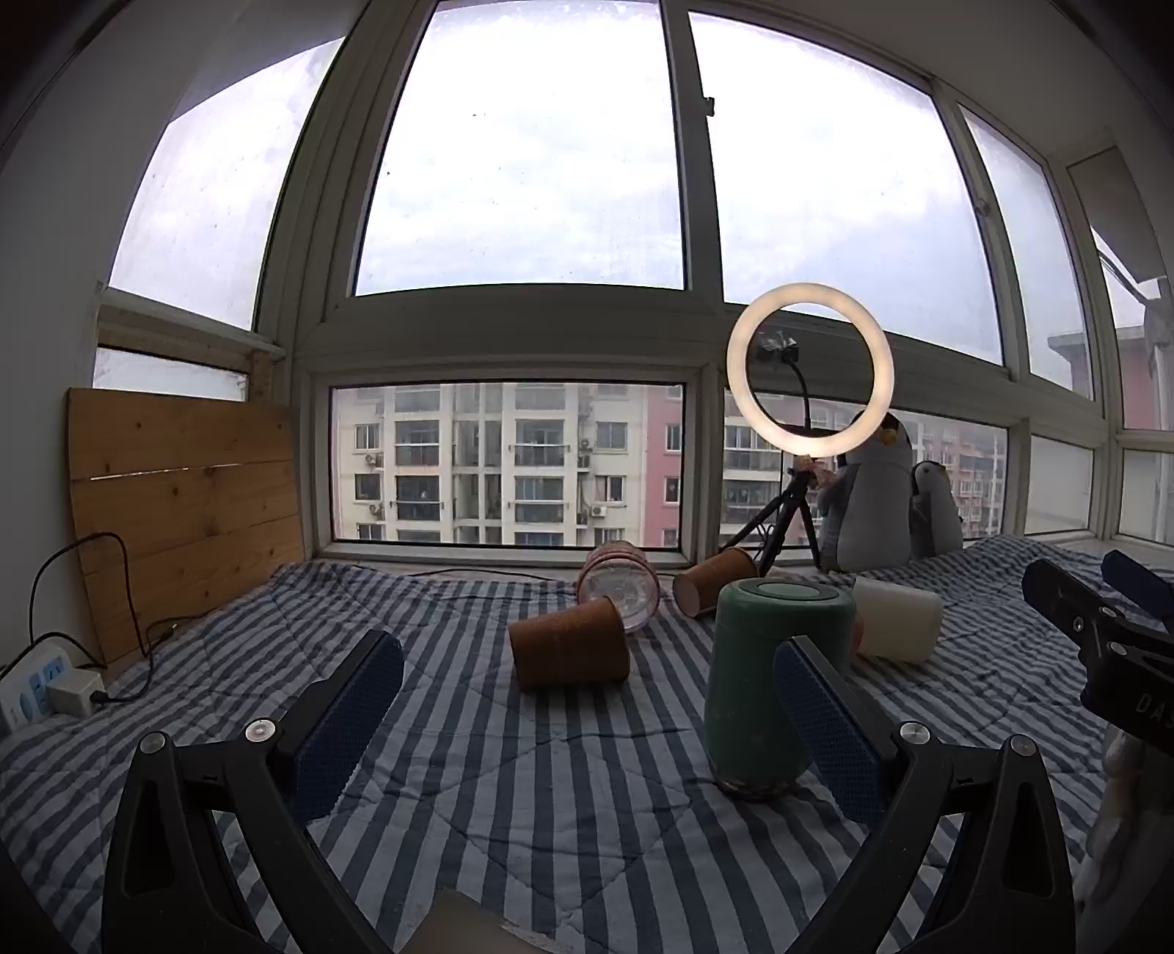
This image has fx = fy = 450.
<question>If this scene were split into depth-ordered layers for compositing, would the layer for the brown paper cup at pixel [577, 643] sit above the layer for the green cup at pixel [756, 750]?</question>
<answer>no</answer>
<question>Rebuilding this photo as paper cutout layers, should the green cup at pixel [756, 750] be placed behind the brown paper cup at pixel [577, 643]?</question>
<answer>no</answer>
